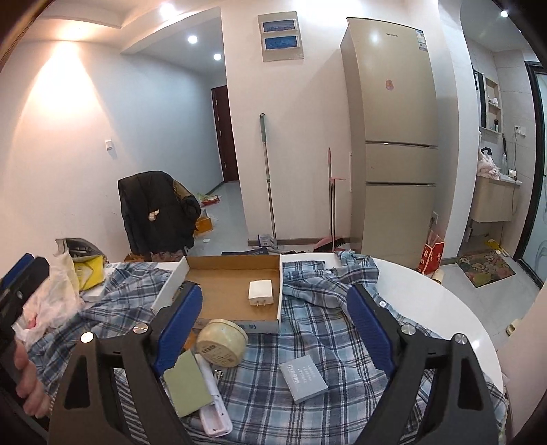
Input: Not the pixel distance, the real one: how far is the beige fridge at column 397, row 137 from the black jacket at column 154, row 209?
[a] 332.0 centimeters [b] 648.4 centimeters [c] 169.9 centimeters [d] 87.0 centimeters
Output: c
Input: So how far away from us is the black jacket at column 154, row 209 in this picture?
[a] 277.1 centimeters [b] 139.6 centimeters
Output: b
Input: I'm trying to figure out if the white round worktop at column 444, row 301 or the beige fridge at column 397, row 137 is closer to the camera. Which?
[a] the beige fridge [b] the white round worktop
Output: b
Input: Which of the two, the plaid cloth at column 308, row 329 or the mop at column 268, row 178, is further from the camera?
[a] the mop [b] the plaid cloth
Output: a
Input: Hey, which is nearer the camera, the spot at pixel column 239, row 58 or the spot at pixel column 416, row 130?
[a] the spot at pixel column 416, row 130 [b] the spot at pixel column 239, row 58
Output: a
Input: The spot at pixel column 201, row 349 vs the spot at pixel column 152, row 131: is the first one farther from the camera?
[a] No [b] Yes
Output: a
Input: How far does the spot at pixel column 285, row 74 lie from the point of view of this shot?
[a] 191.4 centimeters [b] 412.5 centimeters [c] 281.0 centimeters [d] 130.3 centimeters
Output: d
